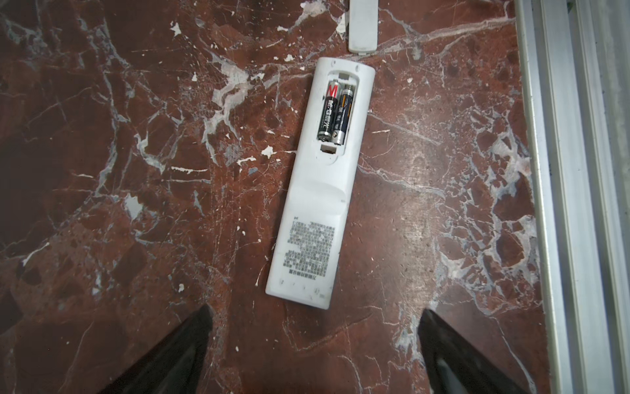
In this image, the depth of the spot at pixel <436, 181> is roughly 18 cm.
The distance separating the spot at pixel <436, 181> and the spot at pixel <290, 291> is roughly 14 cm.
Seen from the camera, the spot at pixel <73, 62> lies at a depth of 21 cm.
The depth at the spot at pixel <333, 250> is 16 cm.
The depth at the spot at pixel <290, 291> is 16 cm.
